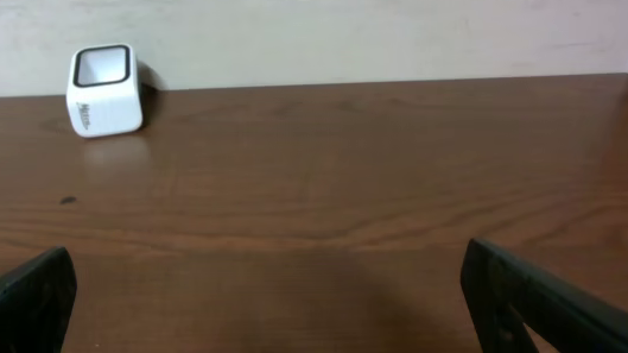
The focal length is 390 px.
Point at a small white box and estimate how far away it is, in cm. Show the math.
Pixel: (105, 84)
Endpoints: (67, 95), (139, 85)
Apparent span = √((139 - 67)² + (95 - 85)²) = 73 px
Real span ≈ 8.7 cm
Depth = focal length · real span / apparent span = 390 · 8.7 / 73 = 46.5 cm
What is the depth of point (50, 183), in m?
0.417
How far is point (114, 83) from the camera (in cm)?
47.7
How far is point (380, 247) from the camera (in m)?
0.314
